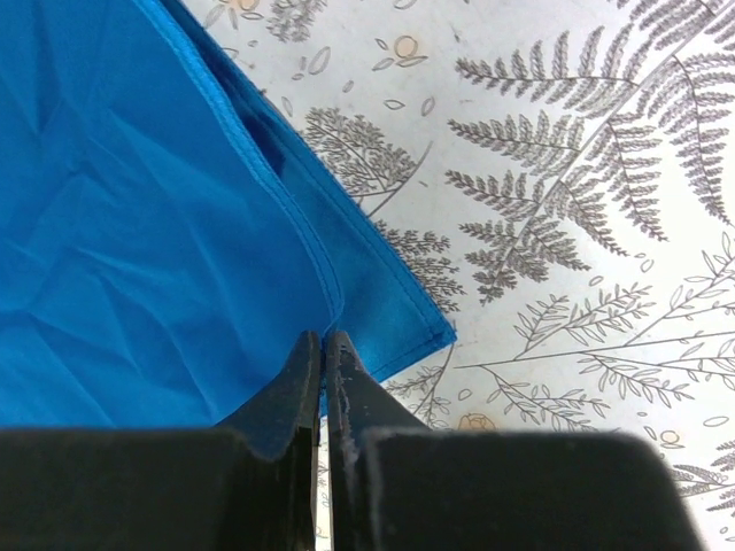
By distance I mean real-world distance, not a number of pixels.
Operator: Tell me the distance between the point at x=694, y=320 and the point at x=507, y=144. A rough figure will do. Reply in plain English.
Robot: Just about 91 millimeters.
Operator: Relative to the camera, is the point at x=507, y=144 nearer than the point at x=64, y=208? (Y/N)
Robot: Y.
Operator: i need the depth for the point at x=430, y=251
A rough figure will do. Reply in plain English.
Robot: I'd estimate 199 millimeters.
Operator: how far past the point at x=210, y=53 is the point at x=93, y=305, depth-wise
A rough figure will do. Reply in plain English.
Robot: 63 millimeters more distance.
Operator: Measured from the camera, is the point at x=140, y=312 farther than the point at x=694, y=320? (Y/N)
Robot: Y.
